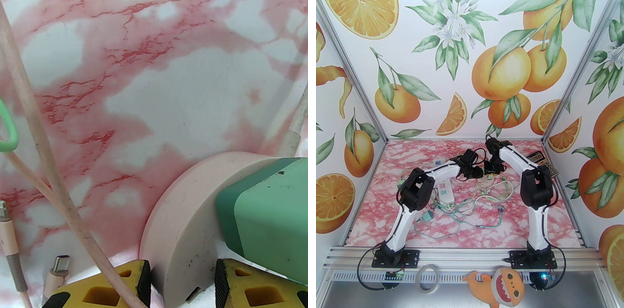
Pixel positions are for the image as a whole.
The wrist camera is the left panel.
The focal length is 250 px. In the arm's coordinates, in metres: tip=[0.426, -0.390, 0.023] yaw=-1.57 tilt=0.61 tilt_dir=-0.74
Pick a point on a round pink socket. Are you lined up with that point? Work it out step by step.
Round pink socket: pixel (181, 222)
Where the gripper would land if lowered straight down: (167, 261)
Gap right in the picture ~ 0.002 m
Gap up in the picture ~ 0.019 m
Picture right, in the arm's axes = (cos(yaw), sin(yaw)) = (cos(-1.57), sin(-1.57)) = (0.001, -1.000)
Picture up, in the arm's axes = (-sin(yaw), cos(yaw)) = (1.000, 0.001)
Move = gap right * picture right + gap up * picture up = 0.002 * (0.001, -1.000) + 0.019 * (1.000, 0.001) = (0.019, -0.002) m
Target = tip + move = (0.426, -0.390) + (0.019, -0.002) = (0.445, -0.392) m
Length of the move = sqrt(0.019**2 + (-0.002)**2) = 0.019 m
Lined up (within 0.02 m)? 0.019 < 0.02, so yes
